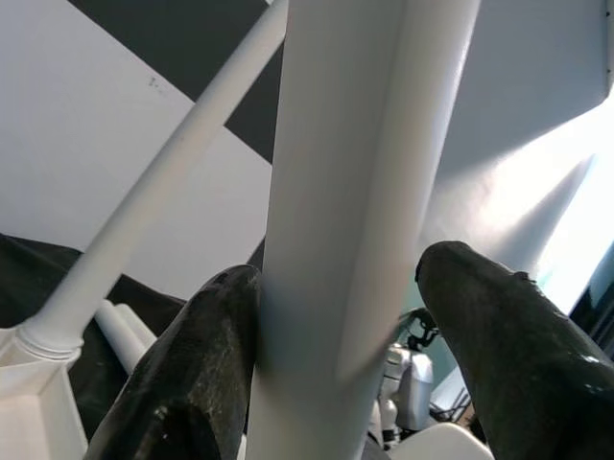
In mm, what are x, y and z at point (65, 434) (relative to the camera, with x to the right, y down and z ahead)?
(-186, 156, 294)

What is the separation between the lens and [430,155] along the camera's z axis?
0.253 ft

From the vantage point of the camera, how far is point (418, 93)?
0.235 ft

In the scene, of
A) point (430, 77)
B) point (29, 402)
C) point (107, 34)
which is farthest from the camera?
point (107, 34)

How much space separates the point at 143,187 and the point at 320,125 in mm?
322

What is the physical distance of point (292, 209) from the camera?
81 millimetres

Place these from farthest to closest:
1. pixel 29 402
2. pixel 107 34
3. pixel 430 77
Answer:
1. pixel 107 34
2. pixel 29 402
3. pixel 430 77

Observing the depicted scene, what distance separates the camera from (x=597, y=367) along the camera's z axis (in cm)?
5.6

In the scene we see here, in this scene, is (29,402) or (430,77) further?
(29,402)

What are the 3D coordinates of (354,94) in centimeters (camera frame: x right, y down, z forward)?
(0.8, -2.5, 7.2)

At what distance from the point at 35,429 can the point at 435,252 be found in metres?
0.343

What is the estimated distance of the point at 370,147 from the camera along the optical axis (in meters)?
0.074

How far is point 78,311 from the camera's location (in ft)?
1.133

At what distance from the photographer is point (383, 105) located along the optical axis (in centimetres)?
7.2

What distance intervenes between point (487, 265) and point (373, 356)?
31 millimetres

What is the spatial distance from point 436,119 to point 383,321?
4.3 centimetres

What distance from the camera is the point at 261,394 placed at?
0.092 meters

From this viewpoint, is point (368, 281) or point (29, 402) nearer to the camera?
point (368, 281)

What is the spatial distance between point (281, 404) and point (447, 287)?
4.5 centimetres

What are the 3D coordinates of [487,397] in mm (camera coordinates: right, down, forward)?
(31, 30, 69)

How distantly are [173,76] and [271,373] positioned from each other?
636mm

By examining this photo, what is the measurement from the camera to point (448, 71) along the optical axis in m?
0.073

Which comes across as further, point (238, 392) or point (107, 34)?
point (107, 34)
